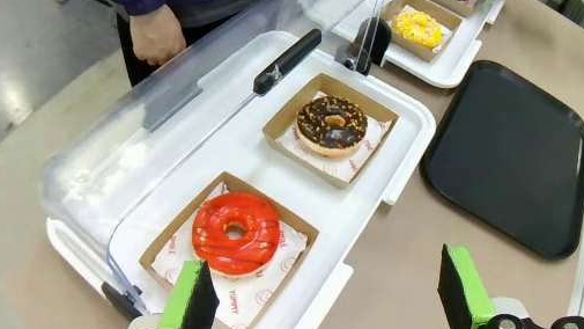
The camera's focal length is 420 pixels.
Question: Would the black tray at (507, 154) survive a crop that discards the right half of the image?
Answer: no

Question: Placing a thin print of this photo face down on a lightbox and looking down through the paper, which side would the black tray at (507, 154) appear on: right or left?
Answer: left

